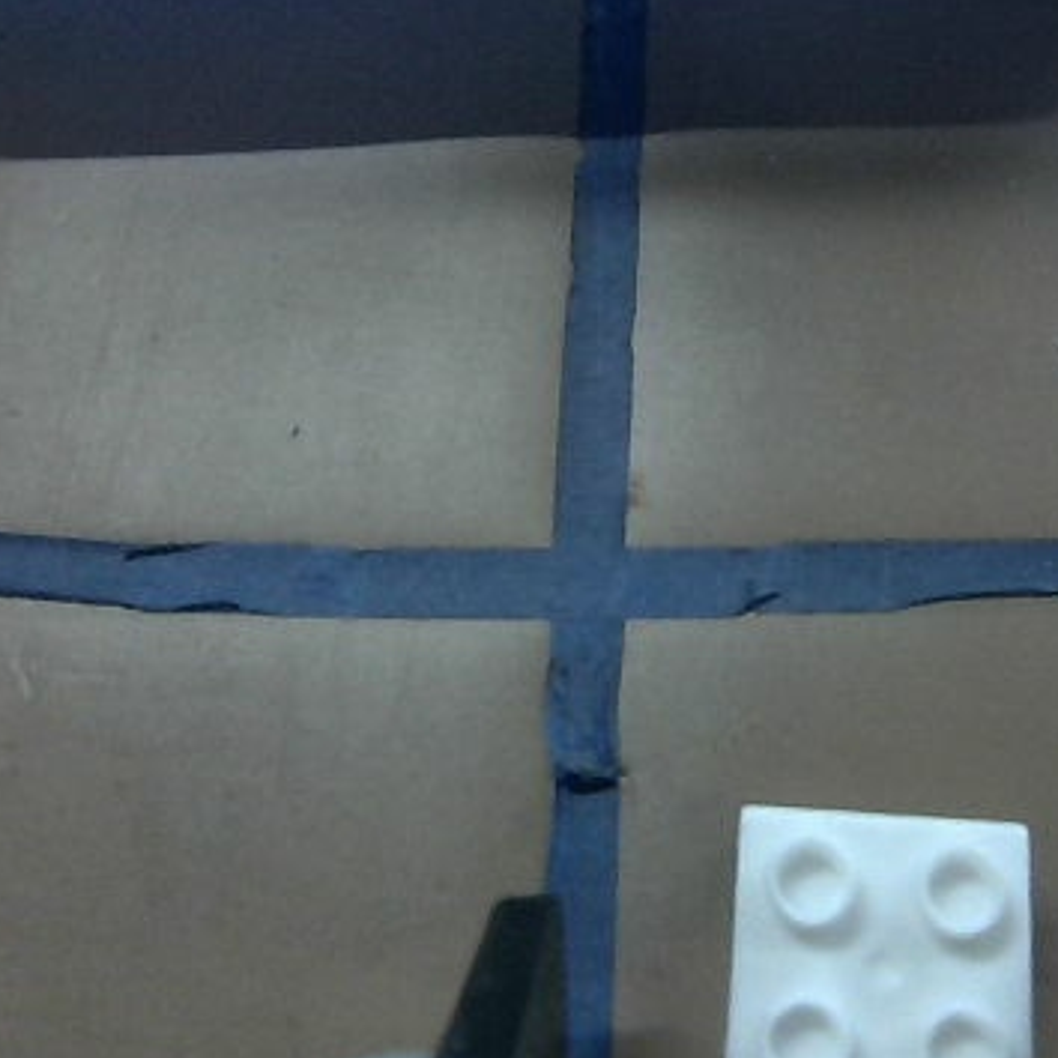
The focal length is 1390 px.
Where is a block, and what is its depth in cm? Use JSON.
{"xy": [886, 927], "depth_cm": 14.9}
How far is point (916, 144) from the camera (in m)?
0.213
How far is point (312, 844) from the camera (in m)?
0.174
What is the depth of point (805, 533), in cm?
18.8
